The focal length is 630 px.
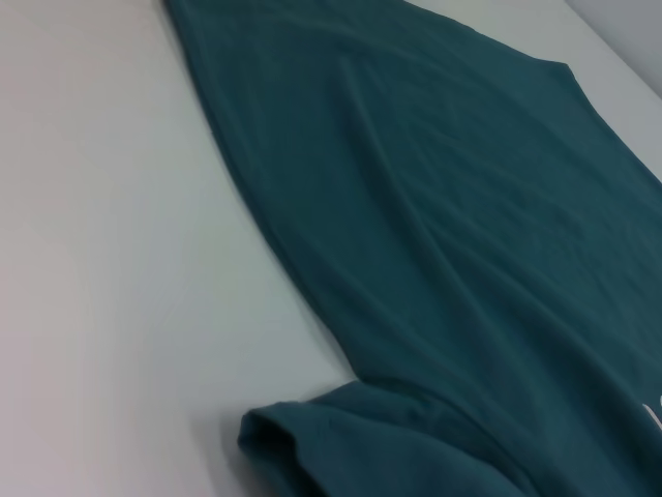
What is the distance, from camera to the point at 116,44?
0.33 m

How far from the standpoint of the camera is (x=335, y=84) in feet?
1.40

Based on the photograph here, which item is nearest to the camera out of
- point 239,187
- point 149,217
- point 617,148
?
point 149,217

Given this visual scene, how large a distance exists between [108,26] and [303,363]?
0.22 m

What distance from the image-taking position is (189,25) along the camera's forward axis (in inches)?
14.98

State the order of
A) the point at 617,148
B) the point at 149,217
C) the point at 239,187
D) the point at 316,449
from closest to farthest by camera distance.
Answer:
the point at 316,449, the point at 149,217, the point at 239,187, the point at 617,148

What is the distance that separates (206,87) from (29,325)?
0.18 meters

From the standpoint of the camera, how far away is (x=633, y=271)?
1.527ft

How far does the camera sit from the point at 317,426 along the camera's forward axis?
0.23 metres

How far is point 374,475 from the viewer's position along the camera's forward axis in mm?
227

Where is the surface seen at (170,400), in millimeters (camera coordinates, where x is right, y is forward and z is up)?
(-51, 208, -48)

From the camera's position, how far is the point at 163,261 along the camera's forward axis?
0.25 metres

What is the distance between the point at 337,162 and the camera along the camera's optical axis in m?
0.36

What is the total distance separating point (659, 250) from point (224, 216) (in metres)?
0.40

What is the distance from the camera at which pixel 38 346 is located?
19.8 cm

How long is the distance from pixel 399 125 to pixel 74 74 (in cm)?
22.0

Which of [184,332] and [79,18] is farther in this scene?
[79,18]

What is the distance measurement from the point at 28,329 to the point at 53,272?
25 millimetres

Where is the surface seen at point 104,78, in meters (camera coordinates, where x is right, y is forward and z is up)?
(-0.106, 0.308, 0.085)

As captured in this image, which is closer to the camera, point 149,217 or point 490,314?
point 149,217

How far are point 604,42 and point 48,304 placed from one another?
3.588 ft

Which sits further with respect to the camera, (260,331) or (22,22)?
(22,22)

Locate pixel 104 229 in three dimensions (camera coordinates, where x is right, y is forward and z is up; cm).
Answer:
(-8.4, 24.3, 0.9)
